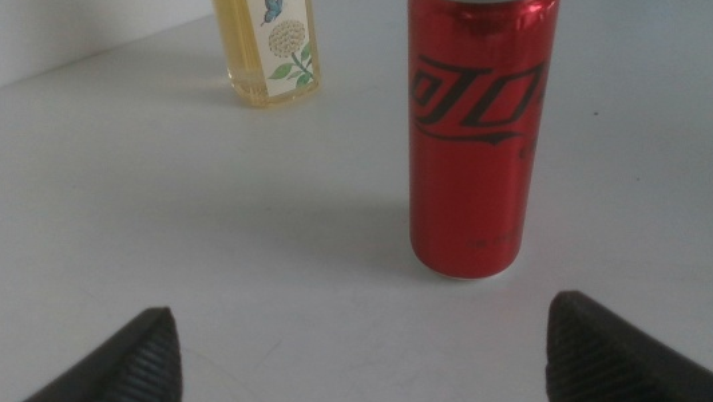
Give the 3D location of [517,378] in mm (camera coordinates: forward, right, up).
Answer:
(264, 69, -76)

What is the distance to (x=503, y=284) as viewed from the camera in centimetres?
30.4

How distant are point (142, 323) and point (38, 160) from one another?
1.192ft

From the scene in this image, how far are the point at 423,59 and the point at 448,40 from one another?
0.015 metres

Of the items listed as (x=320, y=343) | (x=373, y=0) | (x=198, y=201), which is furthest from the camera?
(x=373, y=0)

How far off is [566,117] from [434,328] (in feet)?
0.642

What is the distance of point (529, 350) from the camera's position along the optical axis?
274 millimetres

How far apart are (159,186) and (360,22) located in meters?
0.258

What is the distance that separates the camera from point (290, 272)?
0.318 meters

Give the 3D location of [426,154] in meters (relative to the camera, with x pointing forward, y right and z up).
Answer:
(0.254, 0.029, 0.019)

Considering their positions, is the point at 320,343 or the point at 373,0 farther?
the point at 373,0

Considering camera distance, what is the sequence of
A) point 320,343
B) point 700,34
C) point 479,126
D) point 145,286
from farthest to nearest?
point 700,34 > point 145,286 > point 320,343 > point 479,126

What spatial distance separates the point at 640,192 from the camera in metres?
0.345

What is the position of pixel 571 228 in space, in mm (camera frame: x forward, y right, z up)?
(329, 116, -15)

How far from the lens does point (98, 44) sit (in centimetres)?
54.5

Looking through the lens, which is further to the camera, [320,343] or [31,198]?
[31,198]

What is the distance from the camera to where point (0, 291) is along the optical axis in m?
0.324

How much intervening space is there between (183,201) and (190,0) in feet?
0.931

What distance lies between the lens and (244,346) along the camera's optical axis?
0.285 metres

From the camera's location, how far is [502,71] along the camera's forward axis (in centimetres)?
21.6

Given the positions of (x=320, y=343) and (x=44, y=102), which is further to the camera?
(x=44, y=102)

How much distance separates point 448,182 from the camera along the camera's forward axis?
25.7cm

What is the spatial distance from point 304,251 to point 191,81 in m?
0.227
